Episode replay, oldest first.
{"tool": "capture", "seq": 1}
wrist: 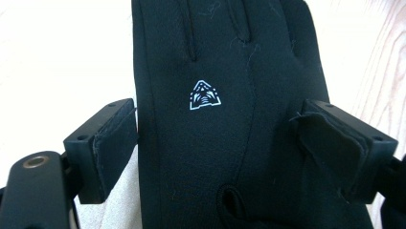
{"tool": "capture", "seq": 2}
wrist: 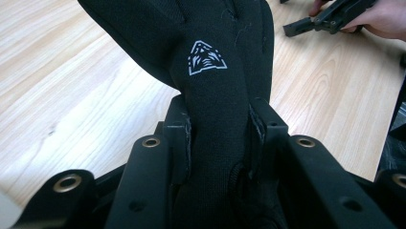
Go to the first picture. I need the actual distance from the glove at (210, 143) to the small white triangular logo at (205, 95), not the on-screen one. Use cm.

Approx. 2.5 cm.

